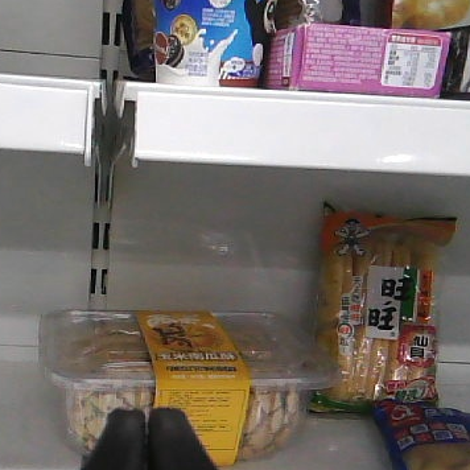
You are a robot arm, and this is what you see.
Input: In the wrist camera image, does the gripper need to move up or down to point straight at the pink box at (321, 57)?
Output: up
Input: Tell me whether the pink box at (321, 57) is left or right of the end effector.
Output: right
Input: What's the along-axis gap between the gripper tips and the pink box at (321, 57)?
Output: 10.9in
